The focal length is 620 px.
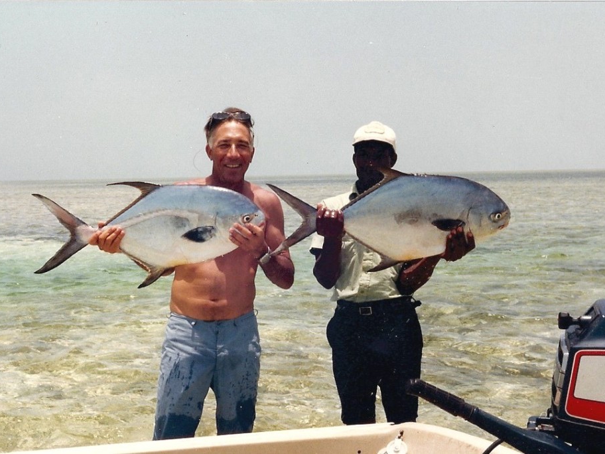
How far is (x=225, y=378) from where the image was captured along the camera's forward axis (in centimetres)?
292

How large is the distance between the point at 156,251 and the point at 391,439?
129 centimetres

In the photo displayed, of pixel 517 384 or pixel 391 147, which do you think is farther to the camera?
pixel 517 384

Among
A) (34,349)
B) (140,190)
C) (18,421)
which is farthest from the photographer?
(34,349)

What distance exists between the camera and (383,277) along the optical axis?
322 centimetres

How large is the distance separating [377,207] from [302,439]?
1.09m

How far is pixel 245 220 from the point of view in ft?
9.06

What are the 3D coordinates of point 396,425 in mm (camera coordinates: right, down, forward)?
(376, 794, 2513)

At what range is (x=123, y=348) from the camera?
8.39 meters

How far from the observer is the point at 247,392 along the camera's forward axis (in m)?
2.95

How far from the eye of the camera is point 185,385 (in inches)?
113

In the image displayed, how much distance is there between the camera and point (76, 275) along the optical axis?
49.9ft

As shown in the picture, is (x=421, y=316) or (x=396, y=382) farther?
(x=421, y=316)

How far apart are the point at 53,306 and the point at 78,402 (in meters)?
5.90

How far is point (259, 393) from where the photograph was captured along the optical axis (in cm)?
640

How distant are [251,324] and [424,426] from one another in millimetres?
944

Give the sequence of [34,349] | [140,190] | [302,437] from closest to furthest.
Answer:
[302,437] → [140,190] → [34,349]

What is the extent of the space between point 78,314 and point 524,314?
7.38m

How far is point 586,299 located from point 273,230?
951cm

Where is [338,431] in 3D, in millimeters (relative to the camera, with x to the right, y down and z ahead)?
(142, 804, 2467)

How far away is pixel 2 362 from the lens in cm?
761

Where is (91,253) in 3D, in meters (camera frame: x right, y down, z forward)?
(-6.52, 0.81, 19.14)

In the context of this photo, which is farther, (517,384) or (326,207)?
(517,384)
